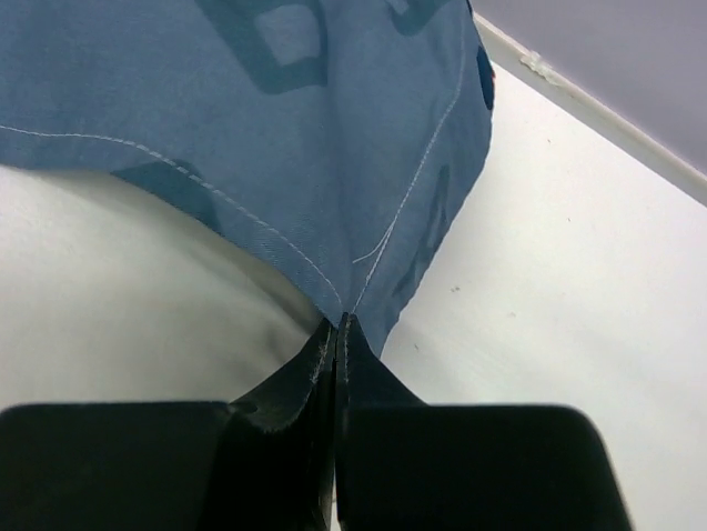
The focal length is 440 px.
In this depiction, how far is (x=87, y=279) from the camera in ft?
0.855

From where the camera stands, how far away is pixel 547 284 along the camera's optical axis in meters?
0.317

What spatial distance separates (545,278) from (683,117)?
0.180 meters

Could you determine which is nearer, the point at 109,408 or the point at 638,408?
the point at 109,408

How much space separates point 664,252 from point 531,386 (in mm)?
162

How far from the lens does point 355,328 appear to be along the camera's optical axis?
0.432 ft

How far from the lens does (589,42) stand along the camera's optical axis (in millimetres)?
343

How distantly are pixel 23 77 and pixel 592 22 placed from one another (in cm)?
37.8

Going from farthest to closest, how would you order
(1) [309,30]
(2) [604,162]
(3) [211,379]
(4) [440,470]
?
(2) [604,162]
(3) [211,379]
(1) [309,30]
(4) [440,470]

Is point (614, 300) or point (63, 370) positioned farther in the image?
point (614, 300)

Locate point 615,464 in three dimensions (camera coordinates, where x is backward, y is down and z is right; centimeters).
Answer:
(-28.7, 13.3, 17.4)

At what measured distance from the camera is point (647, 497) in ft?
0.933

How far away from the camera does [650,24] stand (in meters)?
0.310

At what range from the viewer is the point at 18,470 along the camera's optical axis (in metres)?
0.031

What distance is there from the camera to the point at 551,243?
32.7 cm

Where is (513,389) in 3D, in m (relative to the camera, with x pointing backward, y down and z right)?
(-0.291, 0.083, 0.107)

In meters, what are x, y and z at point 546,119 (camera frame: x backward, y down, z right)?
(-0.359, -0.120, 0.159)

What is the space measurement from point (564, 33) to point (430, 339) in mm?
269

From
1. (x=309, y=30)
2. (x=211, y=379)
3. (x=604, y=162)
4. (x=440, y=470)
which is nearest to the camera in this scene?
(x=440, y=470)

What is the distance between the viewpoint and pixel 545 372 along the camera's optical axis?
0.977 ft

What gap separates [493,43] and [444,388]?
0.954 feet

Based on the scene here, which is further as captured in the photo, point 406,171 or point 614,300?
point 614,300
